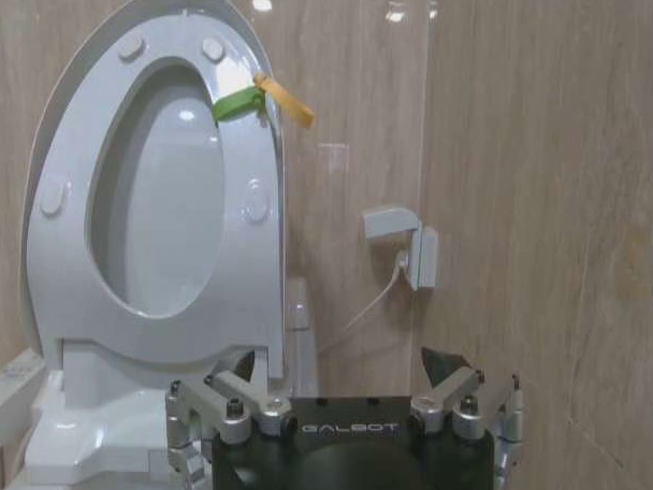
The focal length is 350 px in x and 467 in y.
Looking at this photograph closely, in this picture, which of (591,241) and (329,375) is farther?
(329,375)

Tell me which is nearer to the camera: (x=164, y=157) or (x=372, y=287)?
(x=164, y=157)

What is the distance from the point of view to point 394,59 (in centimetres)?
84.0

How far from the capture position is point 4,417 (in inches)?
19.74

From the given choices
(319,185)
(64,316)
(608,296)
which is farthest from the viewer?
(319,185)

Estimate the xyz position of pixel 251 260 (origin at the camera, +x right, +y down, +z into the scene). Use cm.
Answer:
(-10.5, 1.6, 49.3)

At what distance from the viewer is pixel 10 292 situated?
846 millimetres

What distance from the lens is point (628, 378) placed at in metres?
0.275

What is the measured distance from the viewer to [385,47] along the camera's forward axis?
2.749 ft

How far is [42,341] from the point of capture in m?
0.521

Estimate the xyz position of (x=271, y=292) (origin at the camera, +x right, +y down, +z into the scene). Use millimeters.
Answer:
(-79, 51, 496)

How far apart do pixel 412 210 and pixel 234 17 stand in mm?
510

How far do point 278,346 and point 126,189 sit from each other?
313 millimetres

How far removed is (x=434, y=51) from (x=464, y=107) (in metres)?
0.234

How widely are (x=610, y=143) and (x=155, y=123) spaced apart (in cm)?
60.1

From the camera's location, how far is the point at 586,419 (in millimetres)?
317

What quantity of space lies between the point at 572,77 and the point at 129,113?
1.948 feet

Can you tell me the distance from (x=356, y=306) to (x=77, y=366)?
0.577 meters

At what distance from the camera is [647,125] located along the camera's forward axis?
26.8cm

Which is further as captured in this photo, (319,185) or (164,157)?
(319,185)

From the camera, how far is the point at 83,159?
515 mm

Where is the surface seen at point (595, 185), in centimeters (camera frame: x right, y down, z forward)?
(24.4, -4.1, 31.5)

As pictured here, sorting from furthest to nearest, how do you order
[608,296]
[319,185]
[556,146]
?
[319,185], [556,146], [608,296]
